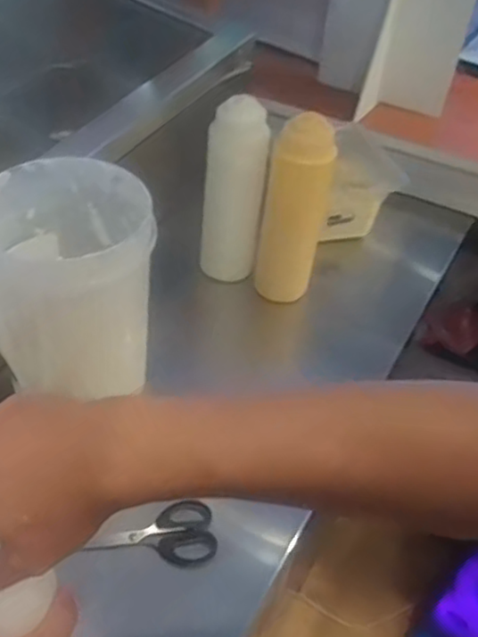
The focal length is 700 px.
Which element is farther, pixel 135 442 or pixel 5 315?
pixel 5 315

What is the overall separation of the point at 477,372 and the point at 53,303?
1167mm

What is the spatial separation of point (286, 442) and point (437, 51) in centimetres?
94.9

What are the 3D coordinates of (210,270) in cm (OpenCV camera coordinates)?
(-4.0, -6.1, 92.6)

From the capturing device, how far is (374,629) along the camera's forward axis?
1449mm

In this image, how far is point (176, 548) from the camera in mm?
629

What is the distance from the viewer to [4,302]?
2.024 feet

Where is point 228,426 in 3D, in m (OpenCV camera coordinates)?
(-0.005, 0.050, 0.314)

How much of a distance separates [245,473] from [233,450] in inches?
0.46

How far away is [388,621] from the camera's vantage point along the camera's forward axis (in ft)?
4.739

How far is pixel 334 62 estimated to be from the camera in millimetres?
1174

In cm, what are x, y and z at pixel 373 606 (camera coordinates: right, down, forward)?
(27.7, 60.2, 145.1)

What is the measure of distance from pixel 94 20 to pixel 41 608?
93.9 cm

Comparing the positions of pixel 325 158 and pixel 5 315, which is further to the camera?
pixel 325 158

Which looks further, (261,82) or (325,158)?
(261,82)

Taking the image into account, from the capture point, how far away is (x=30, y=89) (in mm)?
938

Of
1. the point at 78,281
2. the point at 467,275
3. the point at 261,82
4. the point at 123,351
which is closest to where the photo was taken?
the point at 78,281

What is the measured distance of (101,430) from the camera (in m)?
0.311

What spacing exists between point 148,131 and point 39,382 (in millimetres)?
489

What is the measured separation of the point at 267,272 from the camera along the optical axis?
0.899m

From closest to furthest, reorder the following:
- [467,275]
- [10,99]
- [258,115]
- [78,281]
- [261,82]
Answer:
[78,281] → [258,115] → [10,99] → [261,82] → [467,275]

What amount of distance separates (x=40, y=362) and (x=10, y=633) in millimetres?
293

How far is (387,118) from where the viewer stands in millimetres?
1210
